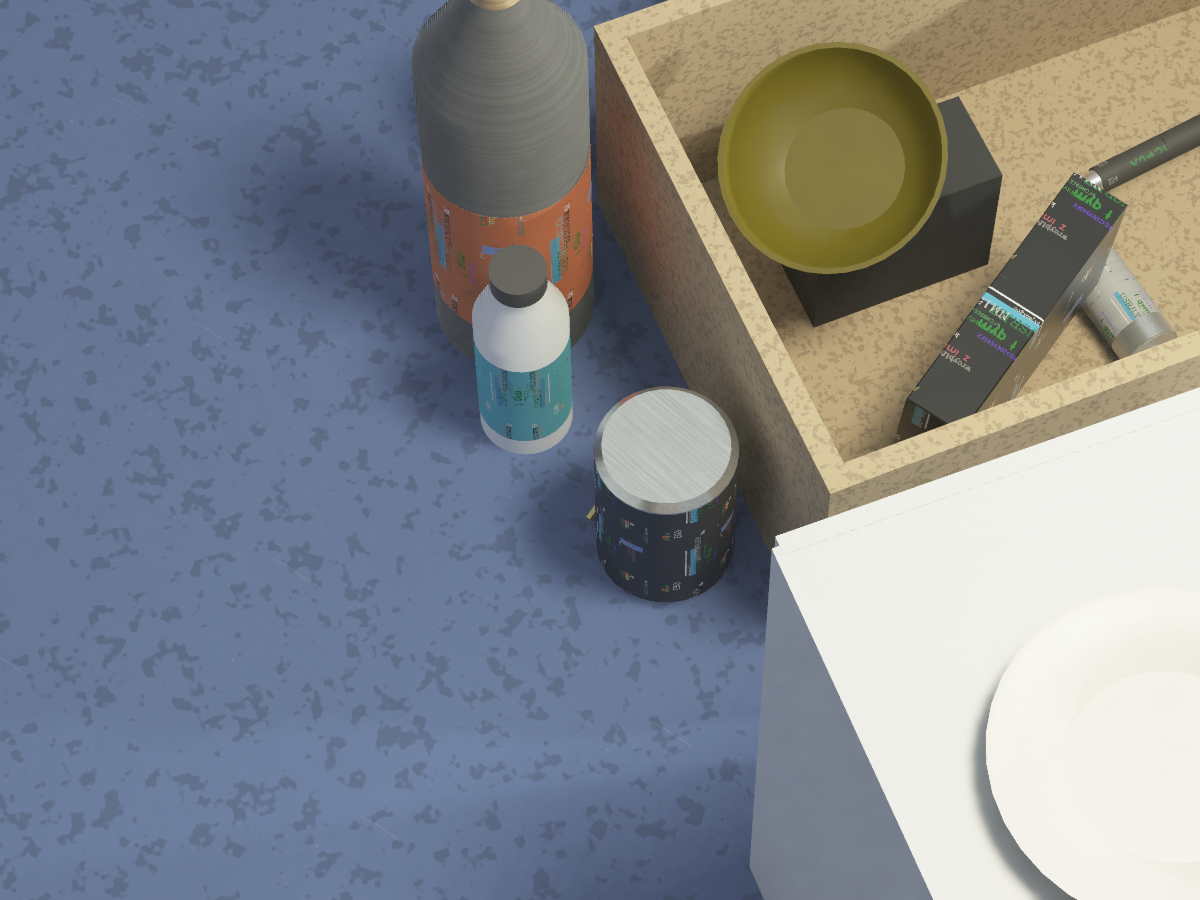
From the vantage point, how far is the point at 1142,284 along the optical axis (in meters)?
1.943

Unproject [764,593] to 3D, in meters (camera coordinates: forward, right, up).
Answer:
(1.857, 0.087, -0.076)

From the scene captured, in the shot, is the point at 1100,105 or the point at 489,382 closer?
the point at 489,382

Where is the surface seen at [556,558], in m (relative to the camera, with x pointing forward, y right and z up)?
(1.869, -0.023, -0.058)

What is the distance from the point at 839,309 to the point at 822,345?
2.2 cm

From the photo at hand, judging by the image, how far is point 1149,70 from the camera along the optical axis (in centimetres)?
201.2

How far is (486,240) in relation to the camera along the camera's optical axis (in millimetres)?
1810

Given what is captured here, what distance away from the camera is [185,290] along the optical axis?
1951 mm

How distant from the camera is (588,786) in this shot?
71.07 inches

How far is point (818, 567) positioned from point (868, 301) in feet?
1.594

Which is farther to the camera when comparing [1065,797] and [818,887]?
[818,887]

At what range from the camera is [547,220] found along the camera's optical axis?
1801mm

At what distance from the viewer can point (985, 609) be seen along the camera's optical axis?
57.31 inches

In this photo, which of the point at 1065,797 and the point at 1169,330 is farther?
the point at 1169,330

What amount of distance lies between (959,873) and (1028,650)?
3.84 inches

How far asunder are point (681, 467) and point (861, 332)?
205 millimetres

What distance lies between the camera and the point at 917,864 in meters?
1.402
